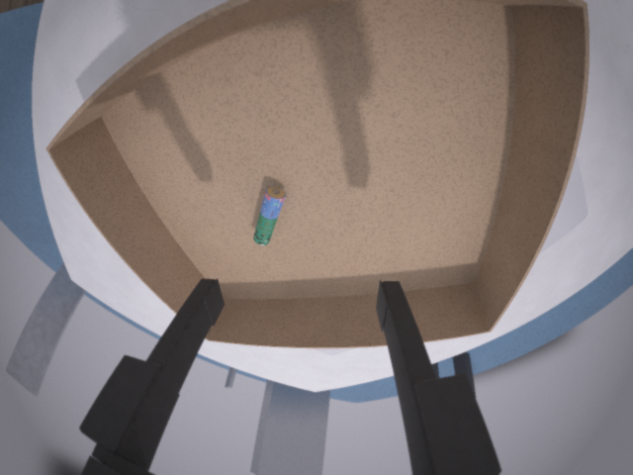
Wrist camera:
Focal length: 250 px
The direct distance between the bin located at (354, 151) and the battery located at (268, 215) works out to 3 inches.
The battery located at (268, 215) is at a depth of 7 inches.
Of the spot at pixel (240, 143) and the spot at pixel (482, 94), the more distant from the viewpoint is the spot at pixel (240, 143).
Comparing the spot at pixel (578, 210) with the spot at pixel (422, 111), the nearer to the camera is the spot at pixel (422, 111).
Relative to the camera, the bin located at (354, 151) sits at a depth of 6 inches.
